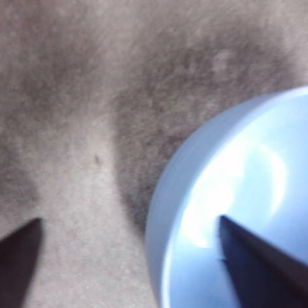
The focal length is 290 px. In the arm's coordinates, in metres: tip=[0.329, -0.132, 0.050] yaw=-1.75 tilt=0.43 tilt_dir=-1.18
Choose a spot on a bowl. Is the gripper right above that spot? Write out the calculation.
Bowl: pixel (254, 192)
Where the gripper would land: (133, 224)
Offset right in the image ≈ 0.080 m
Offset up in the image ≈ 0.001 m
Image right, in the arm's axes = (cos(yaw), sin(yaw)) = (cos(-1.75), sin(-1.75)) = (-0.178, -0.984)
Image up, in the arm's axes = (-sin(yaw), cos(yaw)) = (0.984, -0.178)
Move = offset right × image right + offset up × image up = 0.080 × (-0.178, -0.984) + 0.001 × (0.984, -0.178) = (-0.013, -0.079) m
New position = tip + move = (0.329, -0.132) + (-0.013, -0.079) = (0.316, -0.211) m
Length of the move = √((-0.013)² + (-0.079)²) = 0.080 m
Lined up (within 0.02 m)? 0.080 ≥ 0.02, so no
